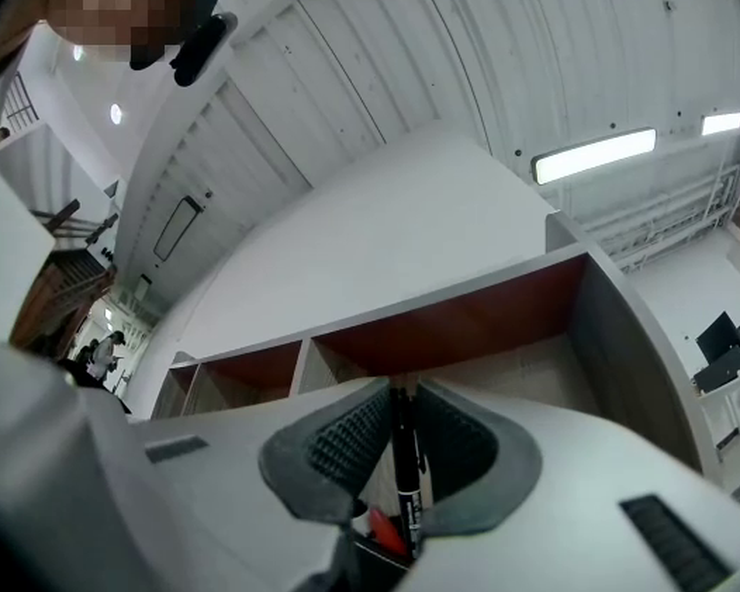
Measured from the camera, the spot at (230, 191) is 175.5 centimetres away.
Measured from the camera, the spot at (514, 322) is 16.6 centimetres away.
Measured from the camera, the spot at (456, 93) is 99.7 centimetres away.
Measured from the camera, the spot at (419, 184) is 59.0 centimetres away.
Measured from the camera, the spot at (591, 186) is 115.7 centimetres away.
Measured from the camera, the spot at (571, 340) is 16.5 centimetres away.
